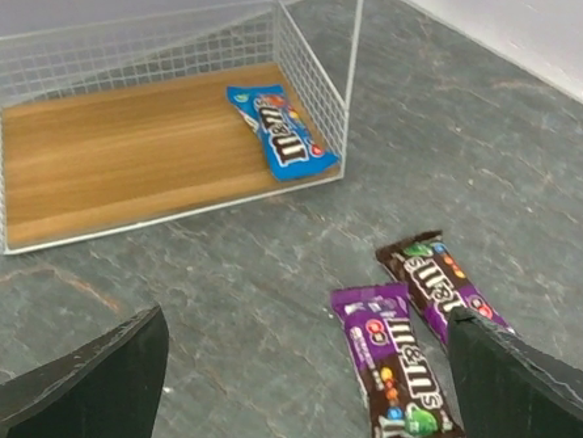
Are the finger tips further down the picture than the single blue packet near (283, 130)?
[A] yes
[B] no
[A]
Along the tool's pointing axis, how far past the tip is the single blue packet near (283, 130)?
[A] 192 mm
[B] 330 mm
[B]
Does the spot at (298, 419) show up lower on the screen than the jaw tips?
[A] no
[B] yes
[B]
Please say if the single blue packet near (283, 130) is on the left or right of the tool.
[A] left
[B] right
[A]
